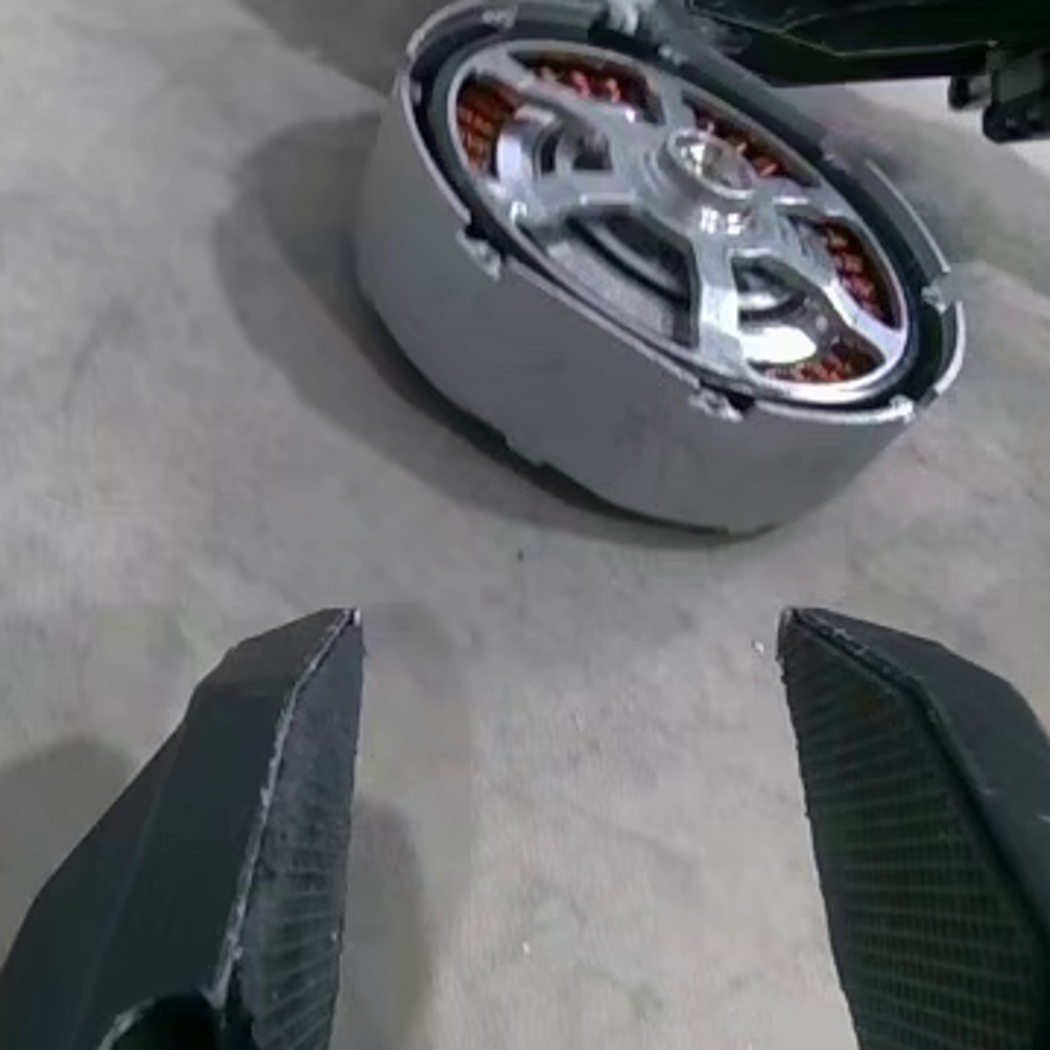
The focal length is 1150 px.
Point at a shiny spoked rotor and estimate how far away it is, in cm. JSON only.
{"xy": [668, 209], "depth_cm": 17.2}
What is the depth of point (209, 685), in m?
0.099
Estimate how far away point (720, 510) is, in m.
0.165
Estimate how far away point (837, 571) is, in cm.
17.7
